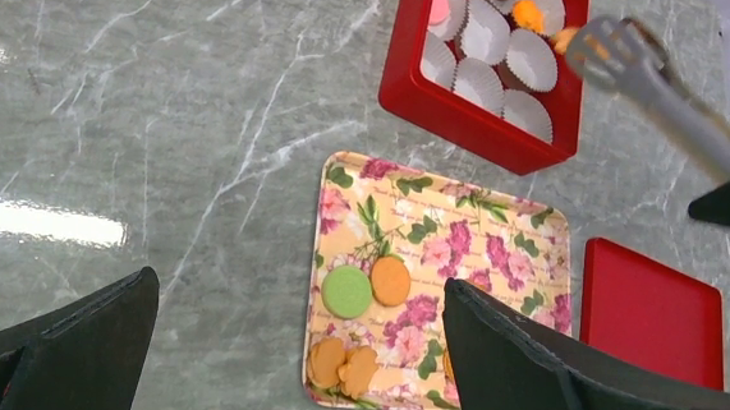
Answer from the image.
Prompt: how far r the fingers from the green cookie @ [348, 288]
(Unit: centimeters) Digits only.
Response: 27.5

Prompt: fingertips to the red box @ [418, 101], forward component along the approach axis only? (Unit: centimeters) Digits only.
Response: 29.5

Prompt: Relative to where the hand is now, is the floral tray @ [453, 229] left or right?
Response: right

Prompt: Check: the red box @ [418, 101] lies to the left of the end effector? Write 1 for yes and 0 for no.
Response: 0

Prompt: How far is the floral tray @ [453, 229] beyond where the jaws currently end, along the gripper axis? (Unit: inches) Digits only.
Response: 9.0

